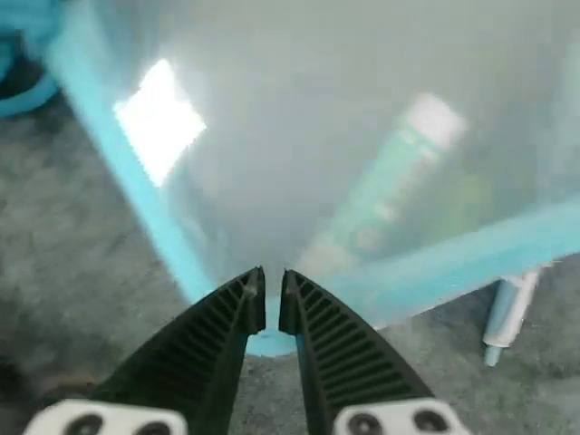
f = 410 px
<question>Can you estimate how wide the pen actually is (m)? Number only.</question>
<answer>0.014</answer>
